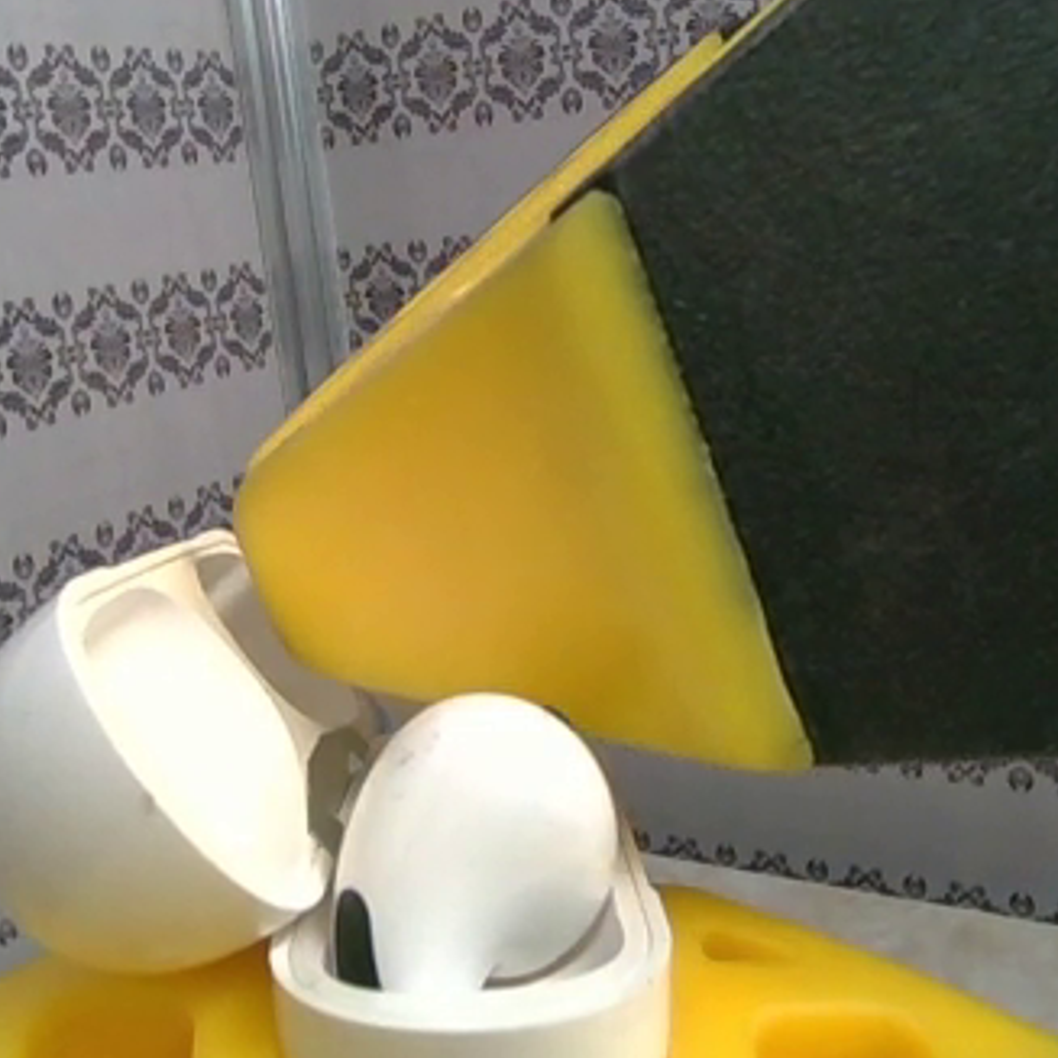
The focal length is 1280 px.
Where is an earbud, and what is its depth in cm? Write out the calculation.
Pixel: (480, 842)
Opposite edges: (341, 846), (616, 846)
Span in the image = 616 - 341 = 275 px
Physical span: about 1.5 cm
Distance from the camera = focal length * physical span / span in the image = 1280 * 1.5 / 275 = 7.0 cm
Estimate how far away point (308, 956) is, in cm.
6.5
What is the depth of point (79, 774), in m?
0.062
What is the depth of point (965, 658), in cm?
7.4
